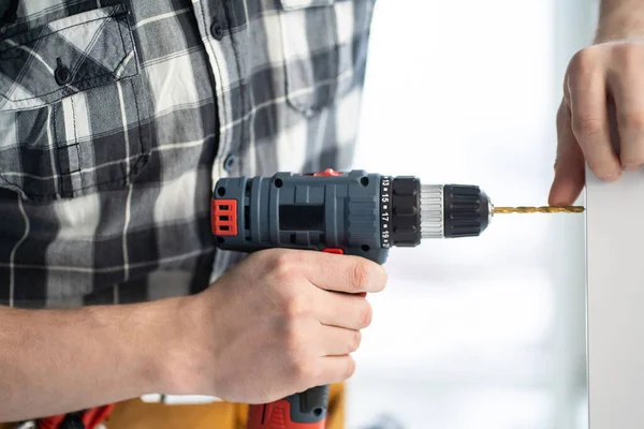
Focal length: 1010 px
How much does the drill chuck at <430, 211> measure along its longest side? Give it in cm. Just the number. Answer: 7.2
distance from the drill body at <303, 212> to the metal drill bit at <539, 209>? Give it in cm. Just the number. Answer: 15.6
Can I get the width of the drill body at <303, 212>? Give it in cm. Just the number. Answer: 4.9
